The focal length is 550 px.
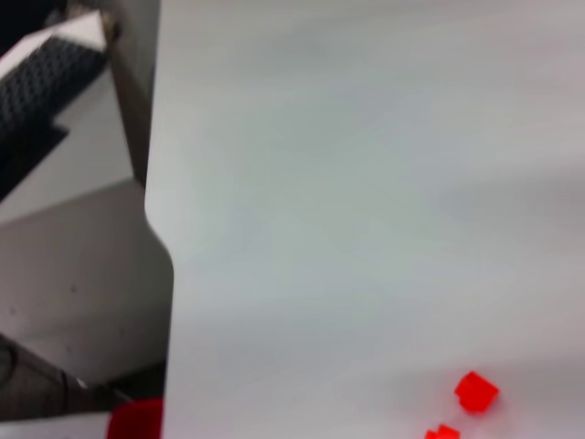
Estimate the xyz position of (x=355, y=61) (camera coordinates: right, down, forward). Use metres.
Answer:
(0.043, -0.120, 0.421)

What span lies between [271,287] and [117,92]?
577 millimetres

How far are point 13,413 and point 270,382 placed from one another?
3.502 feet

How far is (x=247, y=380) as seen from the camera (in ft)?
0.979

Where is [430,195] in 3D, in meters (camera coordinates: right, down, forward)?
(0.081, -0.016, 0.340)

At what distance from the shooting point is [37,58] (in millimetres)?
781

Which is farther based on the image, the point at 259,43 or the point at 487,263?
the point at 259,43

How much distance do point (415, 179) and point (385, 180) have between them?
0.019 meters

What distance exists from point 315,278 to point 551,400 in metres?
0.135

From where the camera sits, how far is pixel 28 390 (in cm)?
116.6

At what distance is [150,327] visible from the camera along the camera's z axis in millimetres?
982

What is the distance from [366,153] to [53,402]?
102.6cm

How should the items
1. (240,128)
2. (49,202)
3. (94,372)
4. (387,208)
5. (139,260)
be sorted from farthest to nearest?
(94,372), (139,260), (49,202), (240,128), (387,208)

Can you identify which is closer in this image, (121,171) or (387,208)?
(387,208)

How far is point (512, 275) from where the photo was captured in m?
0.300

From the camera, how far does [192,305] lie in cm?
33.2

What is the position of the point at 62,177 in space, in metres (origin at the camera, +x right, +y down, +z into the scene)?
(-0.304, -0.055, 0.721)

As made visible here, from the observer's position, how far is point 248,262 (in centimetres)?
34.0

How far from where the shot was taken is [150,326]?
3.211ft

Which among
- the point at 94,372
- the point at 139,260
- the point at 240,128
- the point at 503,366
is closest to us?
the point at 503,366

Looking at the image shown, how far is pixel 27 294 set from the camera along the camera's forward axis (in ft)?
2.684

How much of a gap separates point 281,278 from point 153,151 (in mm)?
154

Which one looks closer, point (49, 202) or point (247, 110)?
point (247, 110)
